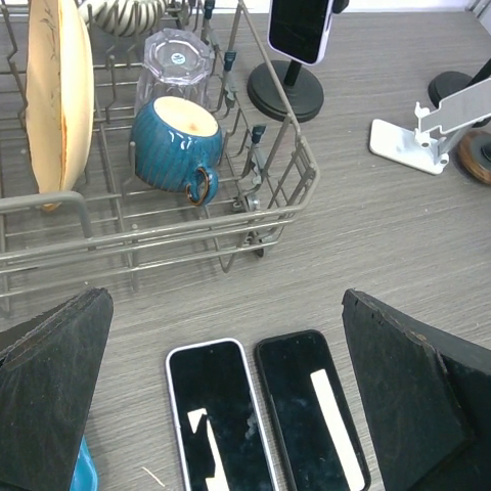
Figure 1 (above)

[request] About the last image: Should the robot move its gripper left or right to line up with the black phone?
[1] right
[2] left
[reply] 1
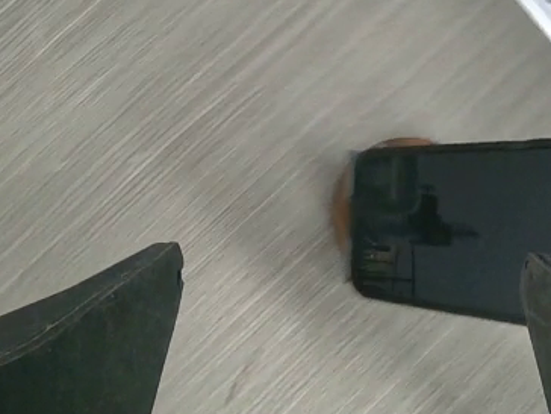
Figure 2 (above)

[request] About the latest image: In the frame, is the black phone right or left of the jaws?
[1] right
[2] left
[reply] 1
